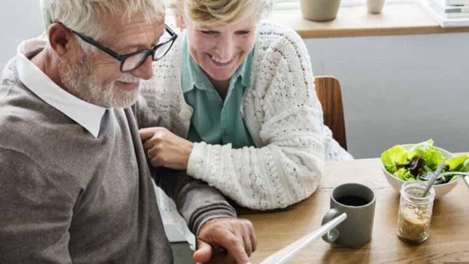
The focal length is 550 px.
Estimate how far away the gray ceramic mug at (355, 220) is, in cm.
117.1
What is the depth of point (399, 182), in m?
1.278
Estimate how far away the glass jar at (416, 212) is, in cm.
117.1
